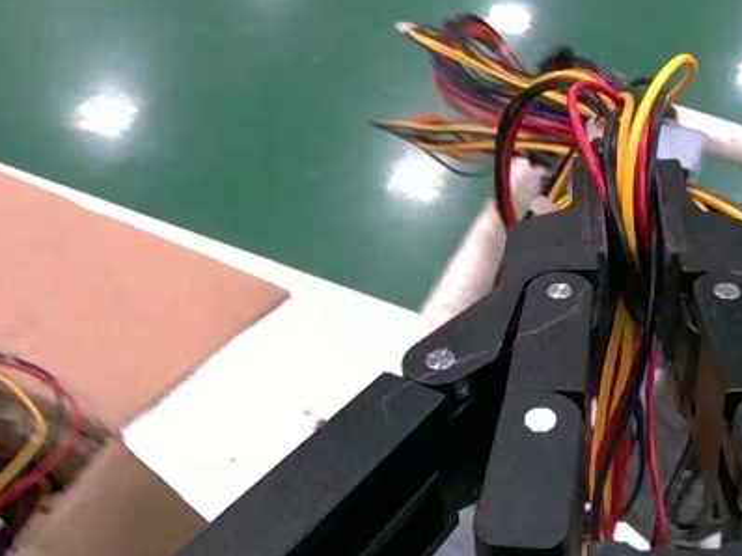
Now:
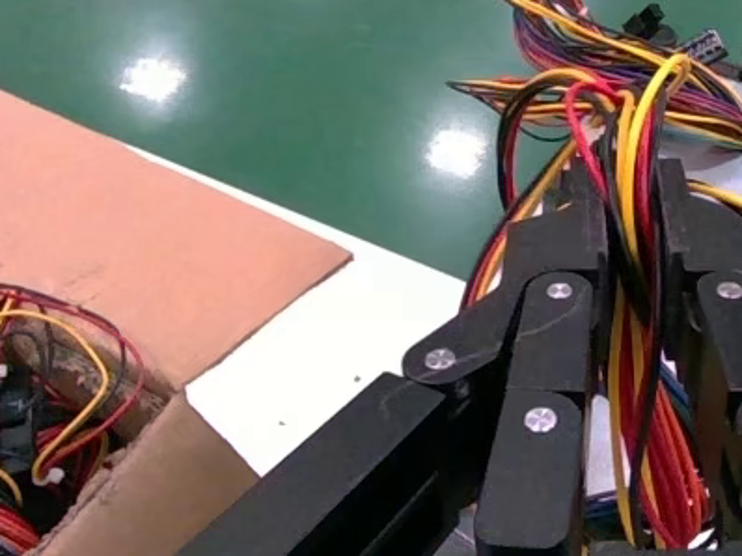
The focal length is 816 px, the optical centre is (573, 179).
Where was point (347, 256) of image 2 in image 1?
[284, 295]
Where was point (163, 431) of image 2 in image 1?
[100, 475]
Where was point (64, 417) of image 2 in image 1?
[2, 465]
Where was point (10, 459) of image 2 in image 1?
out of view
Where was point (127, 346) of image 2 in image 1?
[63, 393]
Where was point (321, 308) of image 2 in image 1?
[257, 348]
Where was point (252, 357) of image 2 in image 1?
[188, 398]
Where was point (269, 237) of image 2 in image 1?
[207, 280]
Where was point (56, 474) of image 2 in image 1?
out of view
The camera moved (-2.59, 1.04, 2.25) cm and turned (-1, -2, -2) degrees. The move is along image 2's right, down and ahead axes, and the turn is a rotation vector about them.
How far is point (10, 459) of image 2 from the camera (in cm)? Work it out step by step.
Same point in image 1: out of view, so can't triangulate
Depth by eye ~ 31.0 cm
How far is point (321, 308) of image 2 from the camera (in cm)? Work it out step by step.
Same point in image 1: (257, 348)
Lens distortion: small
Without the rotation = (257, 348) rotated by (1, 2, 2) degrees = (285, 321)
Shift in x = 285 - 321 = -36 px
Pixels from centre = 285 - 573 = -288 px
Depth = (focal length * move right - pixels from centre * move ahead) / shift = (816 * (-2.59) - (-288) * 2.25) / (-36) = (-2113.44 - (-648)) / (-36) = -1465.44 / (-36) = 40.7 cm
